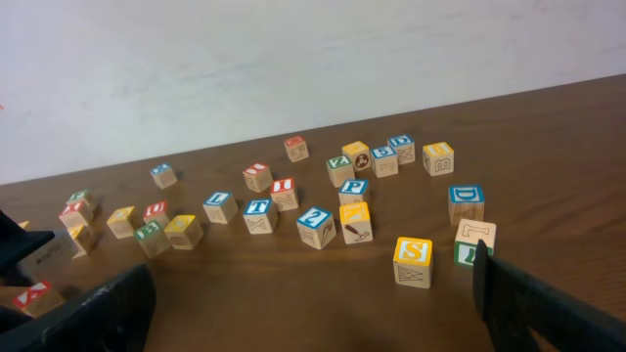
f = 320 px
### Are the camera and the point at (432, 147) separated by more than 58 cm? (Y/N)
N

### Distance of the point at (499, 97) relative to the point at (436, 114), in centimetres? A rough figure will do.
About 12 cm.

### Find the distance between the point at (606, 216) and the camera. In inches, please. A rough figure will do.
Roughly 12 in.

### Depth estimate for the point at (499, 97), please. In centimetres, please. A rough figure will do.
The camera is 56 cm from the point at (499, 97).

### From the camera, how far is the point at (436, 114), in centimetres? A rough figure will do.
The depth is 56 cm.

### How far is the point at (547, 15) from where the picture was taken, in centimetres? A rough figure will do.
Looks like 50 cm.

